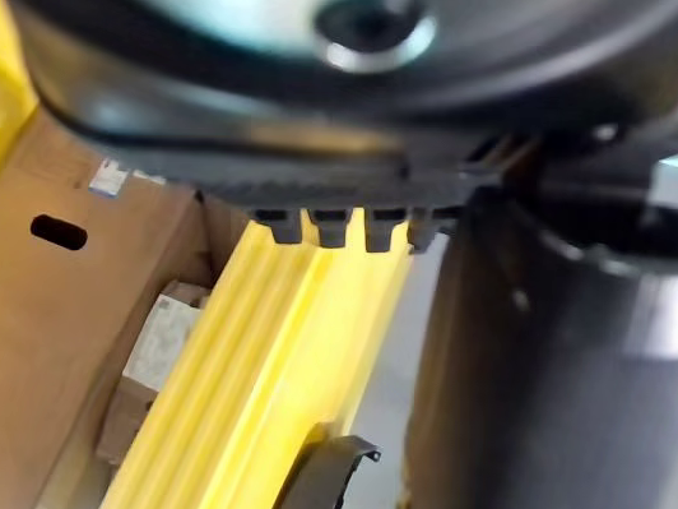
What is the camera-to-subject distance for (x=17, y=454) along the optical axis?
1.310 ft

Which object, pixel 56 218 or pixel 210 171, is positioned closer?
pixel 210 171

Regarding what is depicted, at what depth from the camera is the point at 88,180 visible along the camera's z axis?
49.7cm

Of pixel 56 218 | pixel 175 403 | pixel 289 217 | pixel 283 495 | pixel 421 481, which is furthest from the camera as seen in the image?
pixel 56 218

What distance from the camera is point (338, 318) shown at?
0.851 feet

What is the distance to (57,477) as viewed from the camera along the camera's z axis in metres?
0.394

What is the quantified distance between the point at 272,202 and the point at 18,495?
527 millimetres

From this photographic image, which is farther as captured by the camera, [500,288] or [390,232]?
[390,232]

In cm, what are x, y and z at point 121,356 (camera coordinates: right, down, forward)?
(-24.6, 11.7, 42.8)

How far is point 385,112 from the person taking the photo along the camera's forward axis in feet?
0.158

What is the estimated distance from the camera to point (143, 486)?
0.166 meters

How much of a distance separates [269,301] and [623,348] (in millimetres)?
158

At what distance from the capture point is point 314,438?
0.313m

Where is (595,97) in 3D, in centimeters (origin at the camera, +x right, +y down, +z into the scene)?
(3.0, -1.8, 4.6)

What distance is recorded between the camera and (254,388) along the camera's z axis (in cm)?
17.1

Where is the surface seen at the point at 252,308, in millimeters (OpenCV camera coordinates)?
(-42, 27, 185)

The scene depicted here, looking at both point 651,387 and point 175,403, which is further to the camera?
point 175,403

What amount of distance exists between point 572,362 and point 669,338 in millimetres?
10

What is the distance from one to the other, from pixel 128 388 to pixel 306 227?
0.368 metres

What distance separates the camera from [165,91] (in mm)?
48

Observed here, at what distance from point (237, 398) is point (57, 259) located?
41.5 centimetres

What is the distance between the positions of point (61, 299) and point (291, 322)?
0.398 metres

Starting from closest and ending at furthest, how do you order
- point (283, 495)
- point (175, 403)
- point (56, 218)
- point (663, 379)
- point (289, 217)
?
point (663, 379), point (289, 217), point (175, 403), point (283, 495), point (56, 218)
